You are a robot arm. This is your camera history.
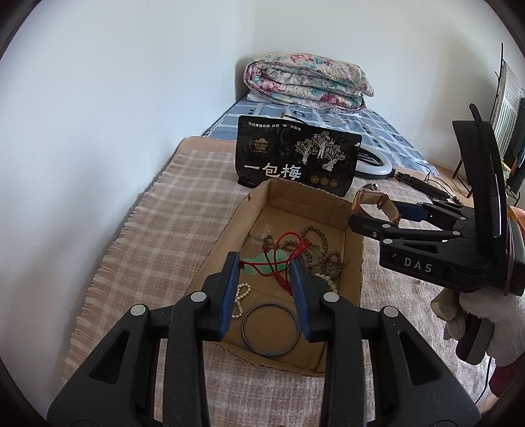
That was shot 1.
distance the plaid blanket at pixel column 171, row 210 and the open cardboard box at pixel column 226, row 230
Around 15.9 centimeters
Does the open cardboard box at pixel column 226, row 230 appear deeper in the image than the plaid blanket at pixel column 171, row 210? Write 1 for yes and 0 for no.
0
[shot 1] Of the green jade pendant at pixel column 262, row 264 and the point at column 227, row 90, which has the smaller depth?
The green jade pendant at pixel column 262, row 264
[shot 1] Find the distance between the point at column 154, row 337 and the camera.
Around 5.8 centimeters
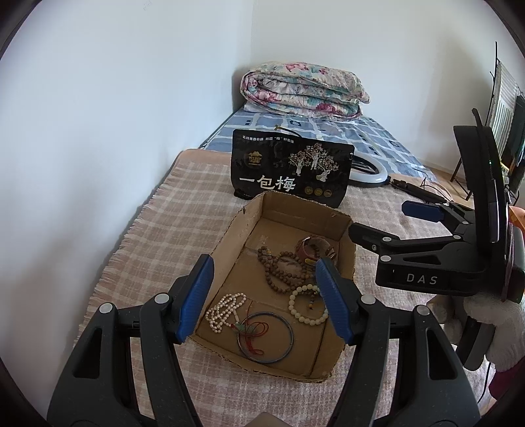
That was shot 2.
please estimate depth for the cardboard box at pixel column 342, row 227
Around 32.7 centimeters
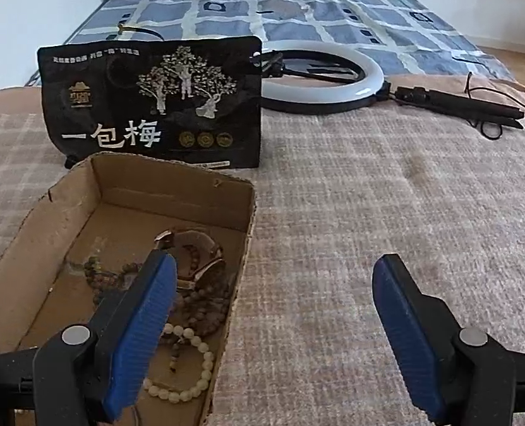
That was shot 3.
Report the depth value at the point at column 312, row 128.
Around 48.3 centimeters
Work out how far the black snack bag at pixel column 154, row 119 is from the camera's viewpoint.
Around 38.1 centimeters
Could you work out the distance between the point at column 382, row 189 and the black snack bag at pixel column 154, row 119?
Around 25.2 centimeters
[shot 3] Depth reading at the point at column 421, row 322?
Around 8.5 centimeters
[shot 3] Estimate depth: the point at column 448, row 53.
Around 72.9 centimeters
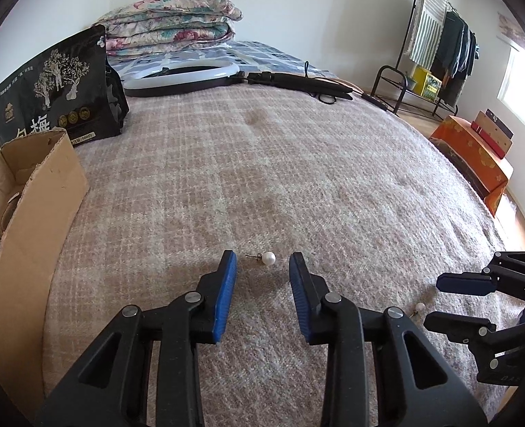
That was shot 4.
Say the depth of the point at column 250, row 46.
Around 92.4 centimeters
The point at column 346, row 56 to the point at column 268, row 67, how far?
Around 146.2 centimeters
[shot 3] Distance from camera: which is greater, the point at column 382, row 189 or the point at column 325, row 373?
The point at column 382, row 189
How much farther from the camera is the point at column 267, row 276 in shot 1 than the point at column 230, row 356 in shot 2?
10.2 centimeters
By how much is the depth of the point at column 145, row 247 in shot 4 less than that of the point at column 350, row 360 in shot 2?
6.4 centimeters
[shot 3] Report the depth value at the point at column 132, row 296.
Around 9.5 centimeters
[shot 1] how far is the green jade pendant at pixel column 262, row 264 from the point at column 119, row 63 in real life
Around 41.0 centimeters
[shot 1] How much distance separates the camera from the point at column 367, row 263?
Around 29.4 centimeters
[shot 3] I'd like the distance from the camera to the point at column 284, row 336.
Around 28.8 centimeters
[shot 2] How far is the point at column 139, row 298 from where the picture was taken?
Around 23.3 centimeters
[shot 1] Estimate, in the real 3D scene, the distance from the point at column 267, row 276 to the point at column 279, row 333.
Around 8.3 centimeters
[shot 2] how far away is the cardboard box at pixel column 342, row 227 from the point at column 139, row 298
Around 34.4 centimeters
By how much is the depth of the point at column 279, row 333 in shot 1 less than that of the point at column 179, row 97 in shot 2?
26.6 centimeters
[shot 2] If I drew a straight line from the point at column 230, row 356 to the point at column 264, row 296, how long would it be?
Around 10.6 centimeters
